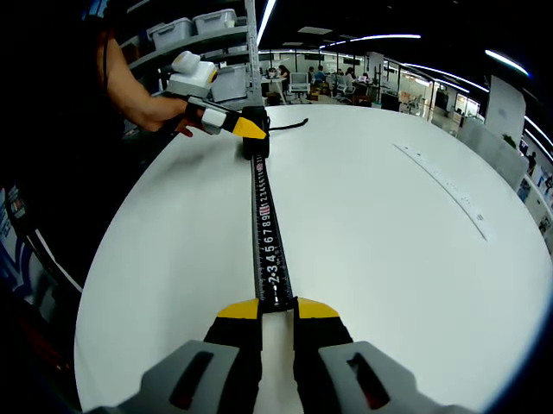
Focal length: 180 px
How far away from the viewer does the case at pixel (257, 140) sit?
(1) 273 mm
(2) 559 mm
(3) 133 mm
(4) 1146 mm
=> 1
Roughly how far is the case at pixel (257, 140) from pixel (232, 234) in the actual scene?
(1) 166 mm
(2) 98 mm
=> 1
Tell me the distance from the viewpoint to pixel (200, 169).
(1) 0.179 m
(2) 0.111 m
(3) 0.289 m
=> 3
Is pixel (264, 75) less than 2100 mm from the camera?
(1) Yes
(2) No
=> 2
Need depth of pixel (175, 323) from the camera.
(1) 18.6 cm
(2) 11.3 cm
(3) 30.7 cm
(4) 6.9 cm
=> 2
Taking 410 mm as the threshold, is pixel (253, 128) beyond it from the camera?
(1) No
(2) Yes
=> 1
